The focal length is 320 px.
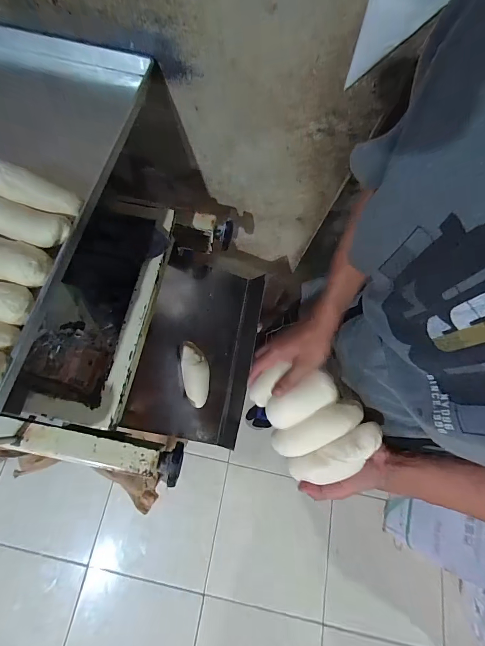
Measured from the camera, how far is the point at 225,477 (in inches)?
48.56

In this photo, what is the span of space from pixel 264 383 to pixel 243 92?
1.463ft

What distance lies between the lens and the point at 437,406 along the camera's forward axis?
32.5 centimetres

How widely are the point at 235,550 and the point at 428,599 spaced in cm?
67.6

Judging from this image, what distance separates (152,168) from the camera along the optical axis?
0.678 meters

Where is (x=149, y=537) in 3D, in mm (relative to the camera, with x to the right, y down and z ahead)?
(-332, 747, 1155)

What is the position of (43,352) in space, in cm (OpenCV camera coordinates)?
(-32.3, 4.5, 49.8)

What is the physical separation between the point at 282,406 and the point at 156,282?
0.942ft

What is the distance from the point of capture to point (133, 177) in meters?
0.698

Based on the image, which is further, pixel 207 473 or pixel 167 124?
pixel 207 473

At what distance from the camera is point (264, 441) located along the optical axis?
4.103ft

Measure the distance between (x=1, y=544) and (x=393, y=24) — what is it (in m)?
1.640

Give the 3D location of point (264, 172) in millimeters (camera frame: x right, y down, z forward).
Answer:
(43, -315, 632)

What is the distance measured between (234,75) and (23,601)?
1.581 meters

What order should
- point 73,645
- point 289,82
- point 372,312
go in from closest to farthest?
point 372,312 → point 289,82 → point 73,645

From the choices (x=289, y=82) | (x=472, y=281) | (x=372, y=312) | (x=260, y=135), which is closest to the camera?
(x=472, y=281)

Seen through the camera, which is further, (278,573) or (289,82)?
(278,573)

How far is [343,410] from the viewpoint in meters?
0.447

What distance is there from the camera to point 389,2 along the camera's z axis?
1.108ft

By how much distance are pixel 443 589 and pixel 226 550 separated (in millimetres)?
762

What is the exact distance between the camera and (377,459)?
0.466 meters

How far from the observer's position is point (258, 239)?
0.863 metres

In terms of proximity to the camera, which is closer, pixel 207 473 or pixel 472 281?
pixel 472 281
